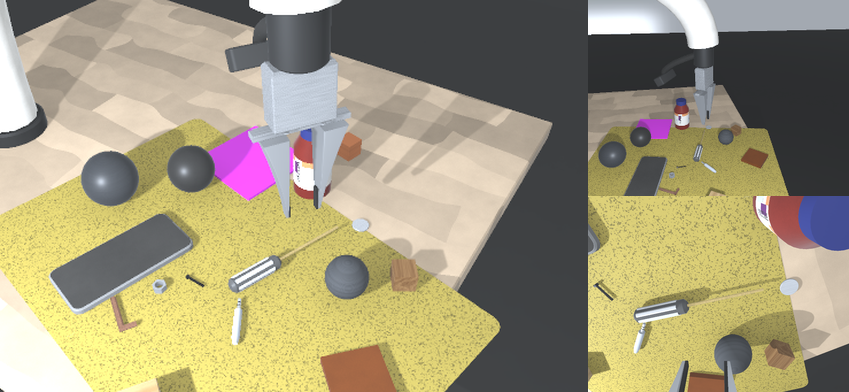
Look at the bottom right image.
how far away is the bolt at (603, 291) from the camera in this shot It's roughly 19.3 centimeters from the lens.
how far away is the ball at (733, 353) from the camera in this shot It's roughly 19.3 centimeters from the lens.
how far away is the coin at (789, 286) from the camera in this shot It's roughly 19.2 centimeters from the lens.
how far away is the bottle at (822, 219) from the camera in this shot It's roughly 7.2 centimeters from the lens.
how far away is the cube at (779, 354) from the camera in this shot It's roughly 21.3 centimeters from the lens.
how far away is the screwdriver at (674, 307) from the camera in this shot It's roughly 18.8 centimeters from the lens.
